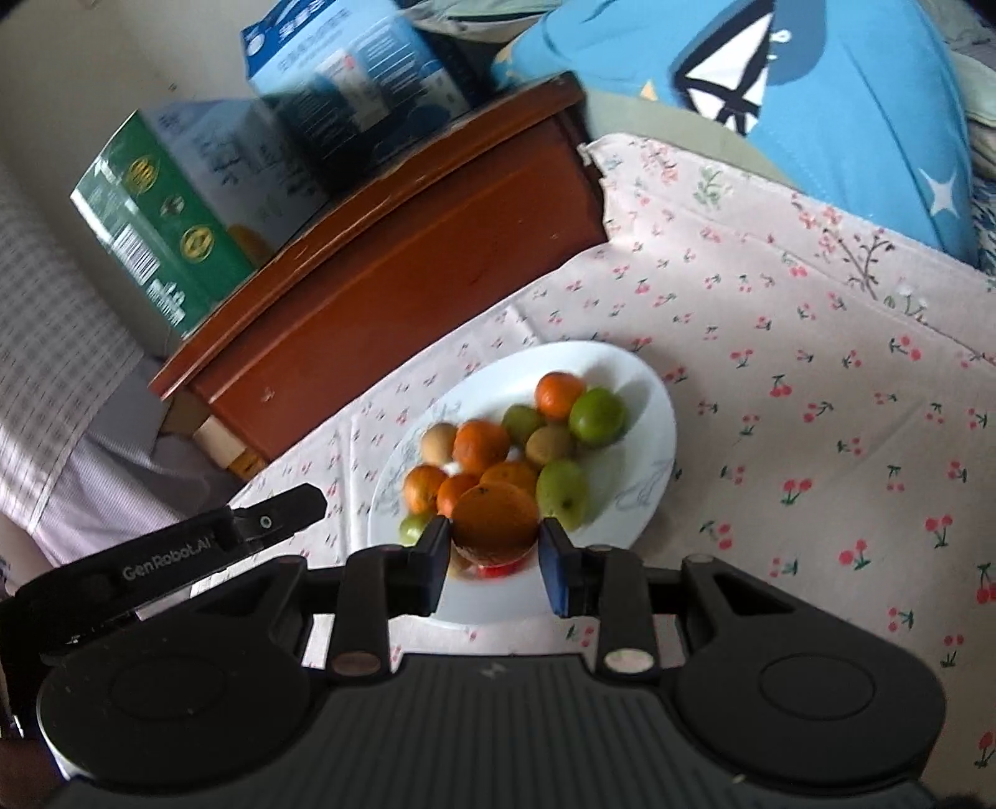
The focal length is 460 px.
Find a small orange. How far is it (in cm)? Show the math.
Pixel: (420, 490)
Endpoints: (413, 513), (430, 465)
Span in pixels = sqrt((430 - 413)**2 + (513 - 465)**2) = 51 px
Actual span ~ 3.2 cm
Distance from the camera = focal length * actual span / span in pixels = 460 * 3.2 / 51 = 28.9 cm
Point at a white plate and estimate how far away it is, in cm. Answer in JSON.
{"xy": [627, 473], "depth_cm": 23.1}
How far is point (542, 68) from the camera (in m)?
0.343
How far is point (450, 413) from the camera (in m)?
0.348
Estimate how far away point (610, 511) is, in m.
0.221
